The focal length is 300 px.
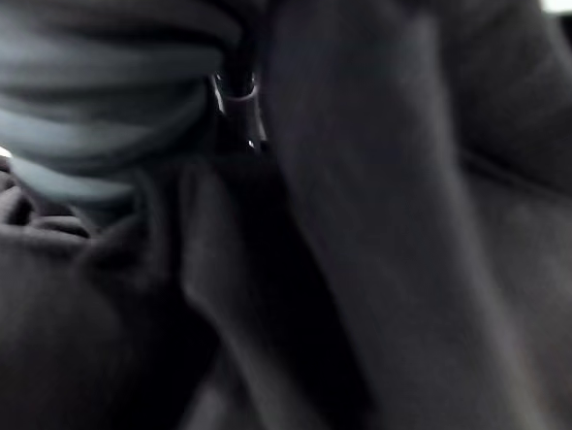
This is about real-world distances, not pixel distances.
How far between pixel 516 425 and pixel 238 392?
80 mm

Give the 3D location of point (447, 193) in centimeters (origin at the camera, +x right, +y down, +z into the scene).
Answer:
(5.1, -0.7, 10.3)

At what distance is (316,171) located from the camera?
10.3cm

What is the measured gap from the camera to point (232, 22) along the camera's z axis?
8.8 centimetres

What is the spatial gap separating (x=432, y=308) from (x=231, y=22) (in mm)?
102

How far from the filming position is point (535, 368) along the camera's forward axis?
117mm

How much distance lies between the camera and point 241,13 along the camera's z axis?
0.276ft

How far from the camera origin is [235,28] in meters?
0.090

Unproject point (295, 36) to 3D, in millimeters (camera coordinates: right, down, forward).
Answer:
(2, -49, 88)

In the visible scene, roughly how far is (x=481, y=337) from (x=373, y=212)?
1.86 inches

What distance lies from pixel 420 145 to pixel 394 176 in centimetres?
1.3

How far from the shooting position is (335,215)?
0.101 m

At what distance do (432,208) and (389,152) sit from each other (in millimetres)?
22

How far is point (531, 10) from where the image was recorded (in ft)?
0.340

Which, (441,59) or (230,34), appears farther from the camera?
(441,59)

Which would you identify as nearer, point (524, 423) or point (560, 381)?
point (524, 423)

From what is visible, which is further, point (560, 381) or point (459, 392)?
point (560, 381)

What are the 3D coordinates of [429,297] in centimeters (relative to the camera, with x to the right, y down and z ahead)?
(4.3, 2.5, 9.6)

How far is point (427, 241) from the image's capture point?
100mm

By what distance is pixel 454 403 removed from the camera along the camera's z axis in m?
0.086

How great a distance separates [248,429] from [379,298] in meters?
0.059
